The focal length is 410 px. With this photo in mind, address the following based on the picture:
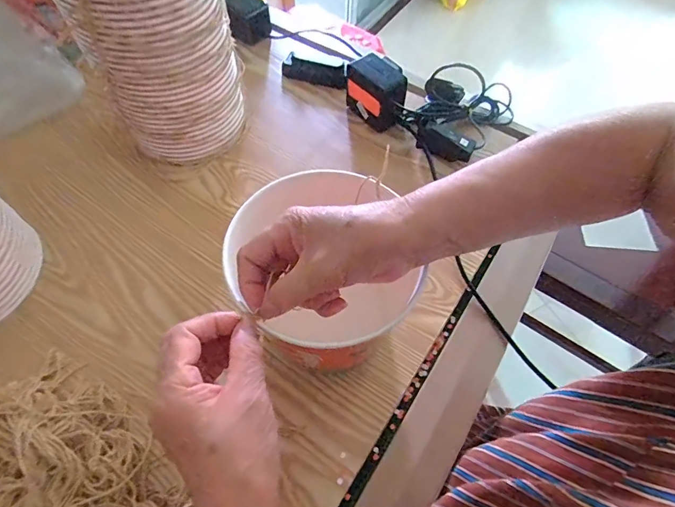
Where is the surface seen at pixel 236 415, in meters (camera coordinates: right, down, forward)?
(-0.057, 0.092, 0.228)

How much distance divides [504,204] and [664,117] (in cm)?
11.9

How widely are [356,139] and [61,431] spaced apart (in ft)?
1.56

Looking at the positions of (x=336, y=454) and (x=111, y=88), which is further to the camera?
(x=111, y=88)

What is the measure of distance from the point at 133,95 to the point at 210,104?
0.08m

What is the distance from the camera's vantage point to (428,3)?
90.26 inches

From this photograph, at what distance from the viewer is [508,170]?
0.28m

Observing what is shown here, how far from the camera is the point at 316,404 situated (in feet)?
1.29

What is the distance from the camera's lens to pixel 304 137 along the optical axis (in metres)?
0.59

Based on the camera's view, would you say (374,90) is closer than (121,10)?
No

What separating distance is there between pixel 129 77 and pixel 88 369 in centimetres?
30.7

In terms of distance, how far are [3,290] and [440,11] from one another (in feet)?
8.31

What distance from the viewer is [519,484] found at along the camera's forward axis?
0.948ft

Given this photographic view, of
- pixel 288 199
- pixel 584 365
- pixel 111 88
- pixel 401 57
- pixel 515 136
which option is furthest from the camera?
pixel 401 57

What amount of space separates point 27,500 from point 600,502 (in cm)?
39.4

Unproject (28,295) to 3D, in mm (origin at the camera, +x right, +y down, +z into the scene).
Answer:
(-336, 46, 446)

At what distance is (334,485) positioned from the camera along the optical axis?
356 millimetres

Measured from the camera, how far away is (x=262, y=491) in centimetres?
22.3

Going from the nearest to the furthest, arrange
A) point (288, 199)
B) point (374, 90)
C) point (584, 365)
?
point (288, 199) → point (374, 90) → point (584, 365)

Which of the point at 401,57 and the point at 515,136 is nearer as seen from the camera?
the point at 515,136

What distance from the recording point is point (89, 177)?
0.54 m

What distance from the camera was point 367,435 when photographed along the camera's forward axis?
379 mm

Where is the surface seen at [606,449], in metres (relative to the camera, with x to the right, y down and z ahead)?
(0.181, 0.132, 0.268)
